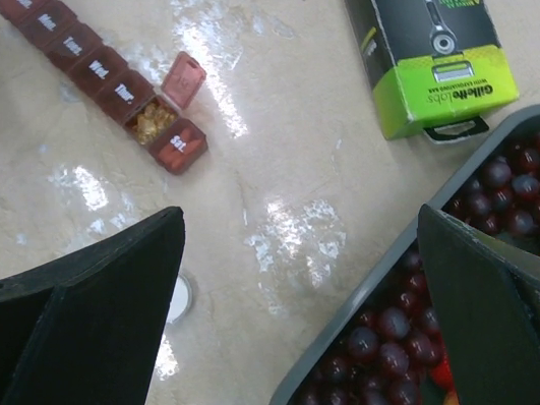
* **the lid at pixel column 186, row 76 lateral offset from jaws (cm; use signs: + is right):** -8.7
